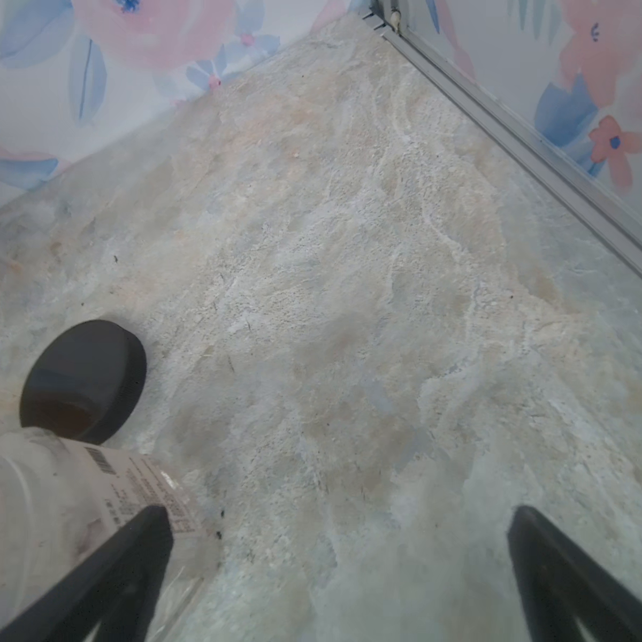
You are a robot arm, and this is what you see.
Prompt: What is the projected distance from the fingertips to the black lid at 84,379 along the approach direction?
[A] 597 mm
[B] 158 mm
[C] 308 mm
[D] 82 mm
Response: B

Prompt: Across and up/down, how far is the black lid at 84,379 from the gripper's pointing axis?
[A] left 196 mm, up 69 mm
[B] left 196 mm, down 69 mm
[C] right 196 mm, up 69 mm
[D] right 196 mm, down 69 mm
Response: B

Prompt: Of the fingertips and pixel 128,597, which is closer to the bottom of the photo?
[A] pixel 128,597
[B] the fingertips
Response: A

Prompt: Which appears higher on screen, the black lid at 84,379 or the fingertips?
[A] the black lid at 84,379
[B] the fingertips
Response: A

